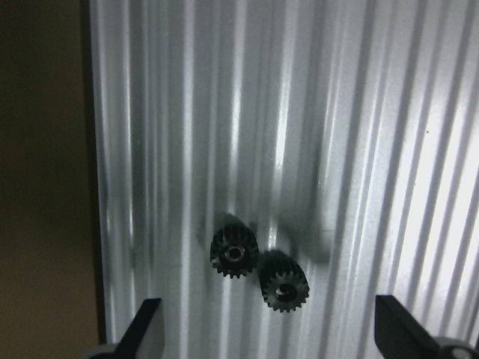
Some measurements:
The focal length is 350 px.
What does the small black toothed bearing gear at pixel [233, 252] measure across in centimetres?
Around 2.1 centimeters
depth of the small black toothed bearing gear at pixel [233, 252]
I need it in centimetres.
Around 15.4 centimeters
